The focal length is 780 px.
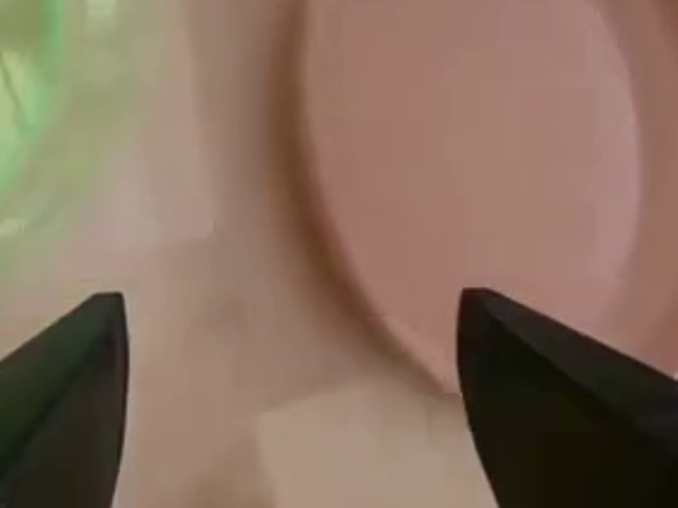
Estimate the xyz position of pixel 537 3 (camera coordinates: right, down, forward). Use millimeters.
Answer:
(66, -85, 272)

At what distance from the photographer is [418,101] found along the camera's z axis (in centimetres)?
24.0

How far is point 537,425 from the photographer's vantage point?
3.40 inches

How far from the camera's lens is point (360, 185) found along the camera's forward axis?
0.743ft

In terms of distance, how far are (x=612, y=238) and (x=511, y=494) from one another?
0.211m

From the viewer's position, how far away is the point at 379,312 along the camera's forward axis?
0.225m

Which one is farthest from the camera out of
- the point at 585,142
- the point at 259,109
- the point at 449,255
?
the point at 585,142

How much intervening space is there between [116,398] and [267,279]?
112mm

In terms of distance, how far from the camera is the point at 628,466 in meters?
0.073

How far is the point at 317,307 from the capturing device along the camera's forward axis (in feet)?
0.712

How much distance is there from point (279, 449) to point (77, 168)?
3.56 inches

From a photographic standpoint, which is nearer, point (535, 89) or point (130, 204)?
point (130, 204)

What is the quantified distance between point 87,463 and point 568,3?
0.817 feet

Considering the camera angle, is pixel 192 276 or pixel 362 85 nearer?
pixel 192 276

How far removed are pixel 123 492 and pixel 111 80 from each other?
100 millimetres

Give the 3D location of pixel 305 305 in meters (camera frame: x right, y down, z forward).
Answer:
(-0.010, 0.014, 0.215)

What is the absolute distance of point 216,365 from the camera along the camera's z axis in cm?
19.9

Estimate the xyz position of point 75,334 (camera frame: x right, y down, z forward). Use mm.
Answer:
(-30, 9, 86)

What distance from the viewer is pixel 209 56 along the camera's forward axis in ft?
0.654

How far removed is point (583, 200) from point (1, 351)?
0.198 metres

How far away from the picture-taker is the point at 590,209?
28.2 cm

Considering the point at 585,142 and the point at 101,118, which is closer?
the point at 101,118

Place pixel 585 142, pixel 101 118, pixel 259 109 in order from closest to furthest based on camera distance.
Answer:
pixel 101 118 → pixel 259 109 → pixel 585 142
